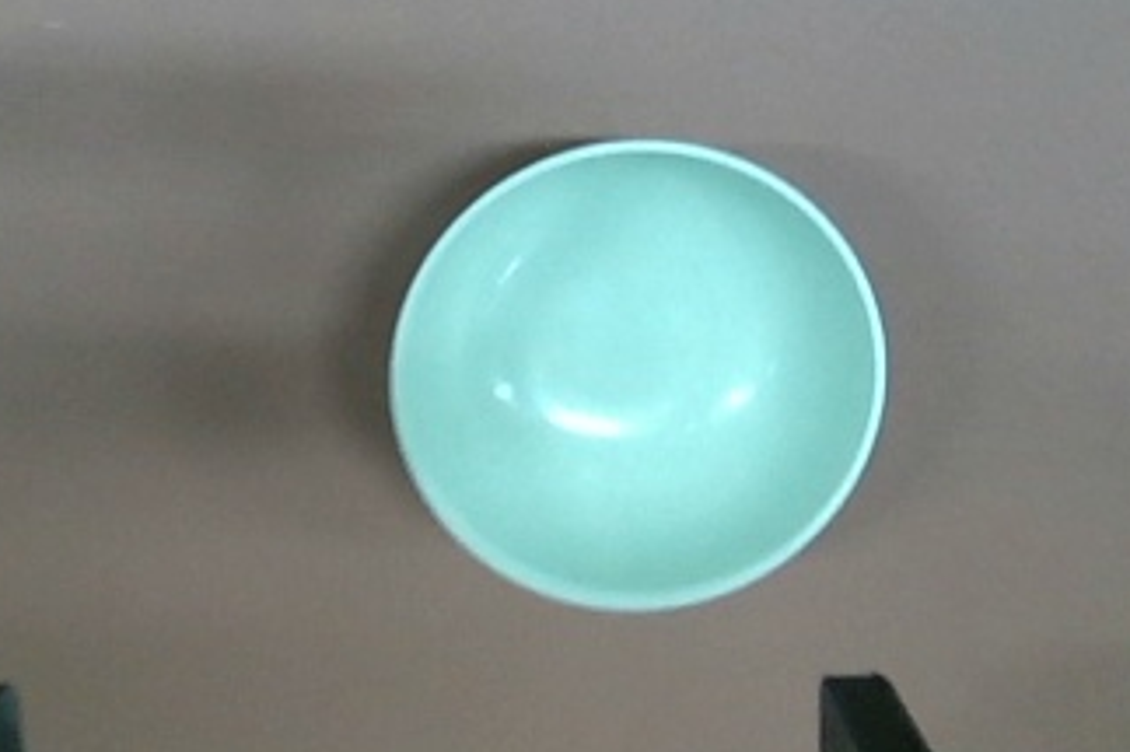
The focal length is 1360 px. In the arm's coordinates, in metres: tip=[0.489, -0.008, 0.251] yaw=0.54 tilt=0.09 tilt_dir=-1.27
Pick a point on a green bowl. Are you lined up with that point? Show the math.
Green bowl: pixel (634, 355)
Going straight down, the gripper lands at: (488, 244)
Gap right in the image ≈ 0.043 m
Gap up in the image ≈ -0.037 m
Image right, in the arm's axes = (cos(yaw), sin(yaw)) = (cos(0.54), sin(0.54)) = (0.858, 0.514)
Image up, in the arm's axes = (-sin(yaw), cos(yaw)) = (-0.514, 0.858)
Move = gap right × image right + gap up × image up = 0.043 × (0.858, 0.514) + (-0.037) × (-0.514, 0.858) = (0.056, -0.010) m
New position = tip + move = (0.489, -0.008) + (0.056, -0.010) = (0.545, -0.018) m
Length of the move = √(0.056² + (-0.010)²) = 0.057 m
Lined up (within 0.02 m)? 0.057 ≥ 0.02, so no
